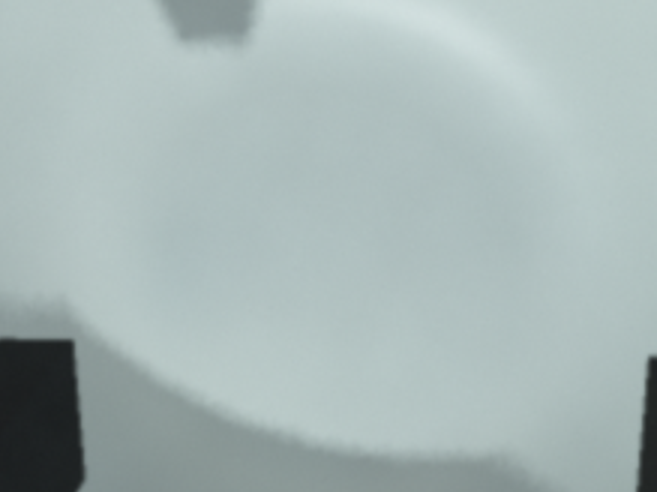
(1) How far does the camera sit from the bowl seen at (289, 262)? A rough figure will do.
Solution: 7 inches
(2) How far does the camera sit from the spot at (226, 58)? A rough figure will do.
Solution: 6 inches
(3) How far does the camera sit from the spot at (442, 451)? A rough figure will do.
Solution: 7 inches
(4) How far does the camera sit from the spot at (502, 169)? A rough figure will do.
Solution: 6 inches
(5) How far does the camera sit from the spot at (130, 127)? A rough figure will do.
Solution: 6 inches
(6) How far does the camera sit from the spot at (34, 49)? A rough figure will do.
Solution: 6 inches
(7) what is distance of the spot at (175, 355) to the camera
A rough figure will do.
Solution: 7 inches
